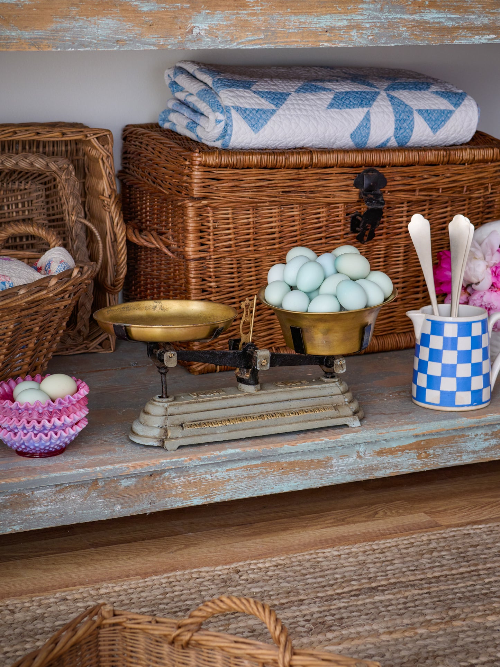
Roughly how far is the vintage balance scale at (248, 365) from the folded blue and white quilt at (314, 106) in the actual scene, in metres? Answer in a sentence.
The 3D distance between the vintage balance scale at (248, 365) and the folded blue and white quilt at (314, 106) comes to 0.538 m.
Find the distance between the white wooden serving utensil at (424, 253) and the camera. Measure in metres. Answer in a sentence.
Seen from the camera, the white wooden serving utensil at (424, 253) lies at a depth of 1.942 m.
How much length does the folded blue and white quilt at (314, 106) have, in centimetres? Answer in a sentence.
The longest measurement of the folded blue and white quilt at (314, 106) is around 58.0 cm.
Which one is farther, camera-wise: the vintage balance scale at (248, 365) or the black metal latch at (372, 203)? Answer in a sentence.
When the vintage balance scale at (248, 365) and the black metal latch at (372, 203) are compared by camera distance, the farther is the black metal latch.
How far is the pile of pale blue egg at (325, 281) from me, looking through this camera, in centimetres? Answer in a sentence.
Relative to the camera, the pile of pale blue egg at (325, 281) sits at a depth of 181.3 cm.
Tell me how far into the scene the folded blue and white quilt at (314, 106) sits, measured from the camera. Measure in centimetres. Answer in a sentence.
The depth of the folded blue and white quilt at (314, 106) is 207.0 cm.
